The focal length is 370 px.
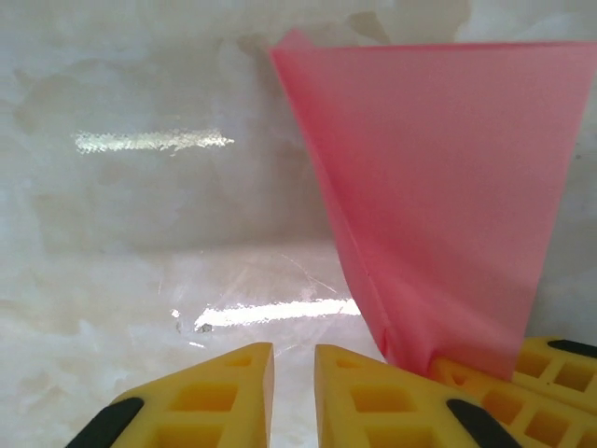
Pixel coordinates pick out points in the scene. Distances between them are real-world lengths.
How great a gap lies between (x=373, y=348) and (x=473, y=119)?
0.095 m

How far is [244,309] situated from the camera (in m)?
0.141

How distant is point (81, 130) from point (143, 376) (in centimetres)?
9.6

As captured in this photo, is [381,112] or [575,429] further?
[381,112]

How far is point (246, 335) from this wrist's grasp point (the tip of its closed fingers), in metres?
0.055

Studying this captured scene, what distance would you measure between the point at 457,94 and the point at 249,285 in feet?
0.325

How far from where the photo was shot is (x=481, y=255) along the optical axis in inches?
5.42

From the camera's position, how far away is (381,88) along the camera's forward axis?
12.0 centimetres

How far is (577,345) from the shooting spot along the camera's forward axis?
4.34 inches

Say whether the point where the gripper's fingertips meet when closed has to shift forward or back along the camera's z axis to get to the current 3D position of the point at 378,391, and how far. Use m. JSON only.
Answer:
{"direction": "back", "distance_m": 0.023}

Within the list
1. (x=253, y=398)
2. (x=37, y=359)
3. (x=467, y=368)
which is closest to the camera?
(x=253, y=398)

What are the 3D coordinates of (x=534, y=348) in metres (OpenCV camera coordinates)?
(0.079, 0.040, 0.119)

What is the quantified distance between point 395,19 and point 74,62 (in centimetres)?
10.3

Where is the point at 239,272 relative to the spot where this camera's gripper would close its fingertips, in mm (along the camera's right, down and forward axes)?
(-21, -18, 43)

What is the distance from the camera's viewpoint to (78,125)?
0.120 metres

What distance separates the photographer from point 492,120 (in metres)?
0.126

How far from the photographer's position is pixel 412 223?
0.132 meters

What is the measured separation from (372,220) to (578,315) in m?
0.101

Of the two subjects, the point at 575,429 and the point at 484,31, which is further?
the point at 484,31

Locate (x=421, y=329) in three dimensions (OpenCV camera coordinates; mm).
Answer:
(48, 38, 136)

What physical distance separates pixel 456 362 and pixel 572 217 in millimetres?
74

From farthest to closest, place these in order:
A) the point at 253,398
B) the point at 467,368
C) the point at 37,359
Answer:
the point at 37,359 > the point at 467,368 > the point at 253,398

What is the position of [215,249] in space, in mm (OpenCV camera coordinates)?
(-28, 8, 134)

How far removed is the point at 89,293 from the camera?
13.6cm

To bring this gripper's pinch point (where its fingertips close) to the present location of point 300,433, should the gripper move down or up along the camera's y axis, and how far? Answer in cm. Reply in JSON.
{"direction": "down", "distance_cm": 5.6}

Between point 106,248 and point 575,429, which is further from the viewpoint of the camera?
point 106,248

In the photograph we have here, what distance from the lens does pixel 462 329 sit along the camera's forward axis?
0.443ft
